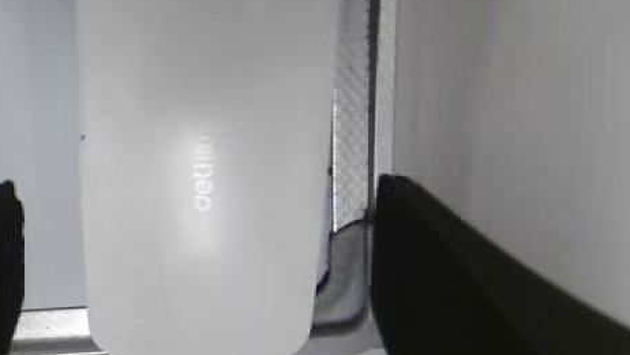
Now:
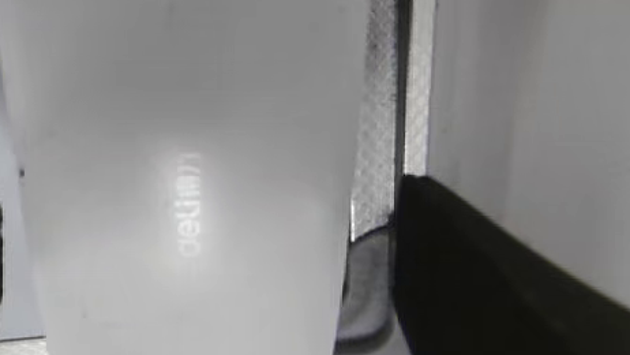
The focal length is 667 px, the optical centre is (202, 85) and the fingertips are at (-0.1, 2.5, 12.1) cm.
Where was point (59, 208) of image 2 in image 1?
[108, 169]
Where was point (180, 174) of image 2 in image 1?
[199, 143]
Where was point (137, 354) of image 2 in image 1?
[157, 300]
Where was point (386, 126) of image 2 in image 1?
[361, 133]
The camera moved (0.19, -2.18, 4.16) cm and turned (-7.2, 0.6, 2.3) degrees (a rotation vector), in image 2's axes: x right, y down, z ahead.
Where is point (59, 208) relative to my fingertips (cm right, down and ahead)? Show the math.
In image 1: (108, 169)
Lens distortion: small
With the camera's turn undone = (108, 169) rotated by (7.2, -0.6, -2.3) degrees = (103, 89)
Disparity in y = 89 − 208 = -119 px
Pixels from centre = 89 − 85 = 4 px
Depth = (focal length × move down − pixels from centre × move ahead) ÷ disparity = (667 × (-2.18) − 4 × 4.16) ÷ (-119) = (-1454.06 − 16.64) ÷ (-119) = -1470.7 ÷ (-119) = 12.4 cm
Right of the camera = (x − centre x) × depth ÷ focal length = (59 − 202) × 12.4 ÷ 667 = -2.7 cm
Down from the camera = (y − centre y) × depth ÷ focal length = (208 − 85) × 12.4 ÷ 667 = 2.3 cm
From the fingertips = (right, down, depth) − fingertips = (-2.7, 2.3, 12.4) − (-0.1, 2.5, 12.1) = (-2.6, -0.2, 0.3) cm
Would the fingertips close on that exact spot? maybe
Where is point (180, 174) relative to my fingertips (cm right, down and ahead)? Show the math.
In image 1: (199, 143)
Lens distortion: small
With the camera's turn undone = (199, 143) rotated by (7.2, -0.6, -2.3) degrees = (193, 59)
Disparity in y = 59 − 174 = -115 px
Pixels from centre = 59 − 85 = -26 px
Depth = (focal length × move down − pixels from centre × move ahead) ÷ disparity = (667 × (-2.18) − (-26) × 4.16) ÷ (-115) = (-1454.06 − (-108.16)) ÷ (-115) = -1345.9 ÷ (-115) = 11.7 cm
Right of the camera = (x − centre x) × depth ÷ focal length = (180 − 202) × 11.7 ÷ 667 = -0.4 cm
Down from the camera = (y − centre y) × depth ÷ focal length = (174 − 85) × 11.7 ÷ 667 = 1.6 cm
From the fingertips = (right, down, depth) − fingertips = (-0.4, 1.6, 11.7) − (-0.1, 2.5, 12.1) = (-0.3, -0.9, -0.4) cm
Would the fingertips close on that exact spot? maybe
